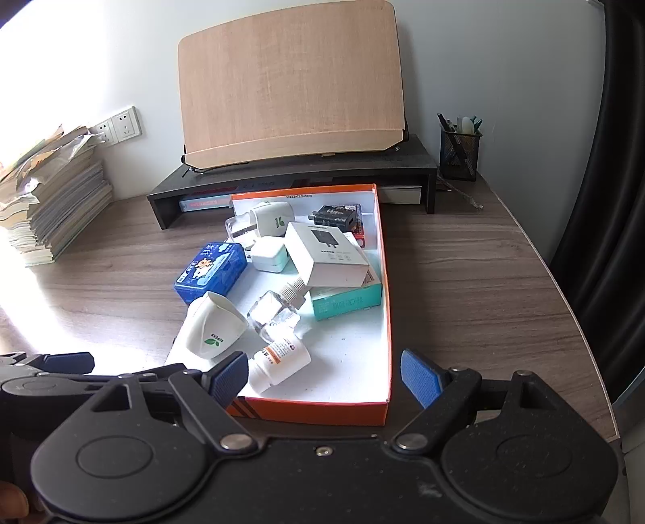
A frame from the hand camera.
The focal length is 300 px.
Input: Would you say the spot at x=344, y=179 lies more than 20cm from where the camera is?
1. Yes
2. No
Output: 1
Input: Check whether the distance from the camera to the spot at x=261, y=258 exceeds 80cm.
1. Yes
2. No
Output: 2
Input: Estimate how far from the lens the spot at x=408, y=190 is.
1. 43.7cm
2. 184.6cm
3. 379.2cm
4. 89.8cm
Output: 1
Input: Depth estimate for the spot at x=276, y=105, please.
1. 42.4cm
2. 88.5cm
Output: 1
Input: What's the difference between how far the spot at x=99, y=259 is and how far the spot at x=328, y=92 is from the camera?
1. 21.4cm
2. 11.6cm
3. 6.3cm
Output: 3
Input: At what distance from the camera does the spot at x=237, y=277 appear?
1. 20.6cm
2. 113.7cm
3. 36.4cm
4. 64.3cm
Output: 3
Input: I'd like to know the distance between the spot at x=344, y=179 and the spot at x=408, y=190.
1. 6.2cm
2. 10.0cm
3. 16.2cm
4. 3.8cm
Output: 2
